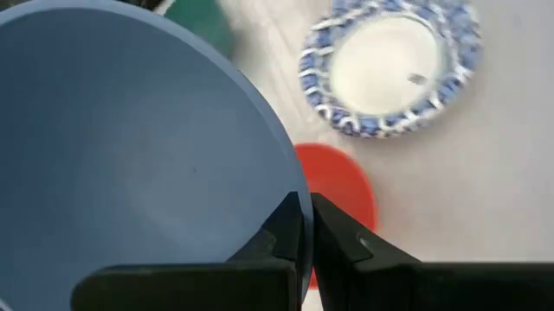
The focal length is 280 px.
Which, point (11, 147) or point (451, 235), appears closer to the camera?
point (11, 147)

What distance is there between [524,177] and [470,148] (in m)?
0.053

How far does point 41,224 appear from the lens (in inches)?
5.42

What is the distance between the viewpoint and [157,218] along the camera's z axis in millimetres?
148

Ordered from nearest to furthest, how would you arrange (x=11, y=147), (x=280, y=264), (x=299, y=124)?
(x=280, y=264) → (x=11, y=147) → (x=299, y=124)

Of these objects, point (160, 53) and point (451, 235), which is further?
point (451, 235)

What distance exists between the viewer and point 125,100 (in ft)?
0.411

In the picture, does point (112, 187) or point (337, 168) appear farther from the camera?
point (337, 168)

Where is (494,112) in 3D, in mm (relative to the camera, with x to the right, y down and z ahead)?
(229, -48, 294)

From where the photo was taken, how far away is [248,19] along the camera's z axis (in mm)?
522

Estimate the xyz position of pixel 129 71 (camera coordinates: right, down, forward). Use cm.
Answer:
(-6.2, -3.6, 11.5)

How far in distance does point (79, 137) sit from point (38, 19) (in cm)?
5.6

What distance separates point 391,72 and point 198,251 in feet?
1.057

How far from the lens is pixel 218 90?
4.33 inches

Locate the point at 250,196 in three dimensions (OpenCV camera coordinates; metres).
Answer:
(-0.013, 0.017, 0.126)

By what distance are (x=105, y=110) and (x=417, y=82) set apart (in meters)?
0.330

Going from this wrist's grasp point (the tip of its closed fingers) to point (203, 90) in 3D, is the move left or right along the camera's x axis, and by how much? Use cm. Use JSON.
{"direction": "left", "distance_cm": 4.0}

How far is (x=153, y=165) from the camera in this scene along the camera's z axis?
141 mm

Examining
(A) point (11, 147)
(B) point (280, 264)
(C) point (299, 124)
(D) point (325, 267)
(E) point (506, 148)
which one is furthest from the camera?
(C) point (299, 124)

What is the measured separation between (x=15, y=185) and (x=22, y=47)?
0.222 feet

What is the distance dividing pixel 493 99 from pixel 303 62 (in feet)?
0.730

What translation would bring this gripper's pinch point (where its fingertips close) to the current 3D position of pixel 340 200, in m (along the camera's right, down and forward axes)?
(0.066, 0.034, 0.237)

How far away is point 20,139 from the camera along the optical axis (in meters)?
0.128

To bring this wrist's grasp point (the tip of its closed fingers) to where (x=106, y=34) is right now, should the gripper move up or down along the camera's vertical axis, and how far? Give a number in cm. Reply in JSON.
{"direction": "up", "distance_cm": 6.5}

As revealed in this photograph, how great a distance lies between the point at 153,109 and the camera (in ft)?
0.412

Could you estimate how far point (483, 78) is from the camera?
1.007 ft

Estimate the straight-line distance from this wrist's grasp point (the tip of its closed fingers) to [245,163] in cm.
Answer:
3.2
